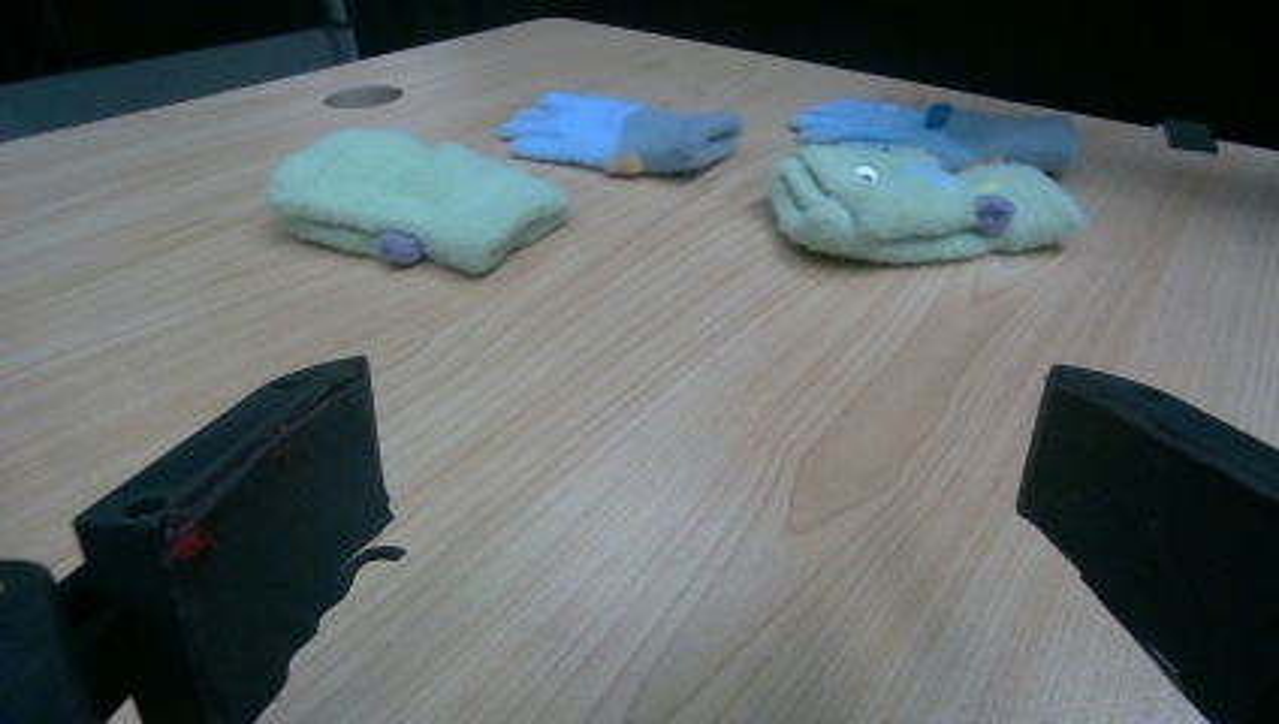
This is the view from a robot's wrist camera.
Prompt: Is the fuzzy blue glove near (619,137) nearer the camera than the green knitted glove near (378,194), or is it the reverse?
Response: green knitted glove

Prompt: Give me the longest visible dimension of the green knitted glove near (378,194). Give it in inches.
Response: 4.3

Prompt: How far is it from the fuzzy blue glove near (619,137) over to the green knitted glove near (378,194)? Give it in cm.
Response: 12.5

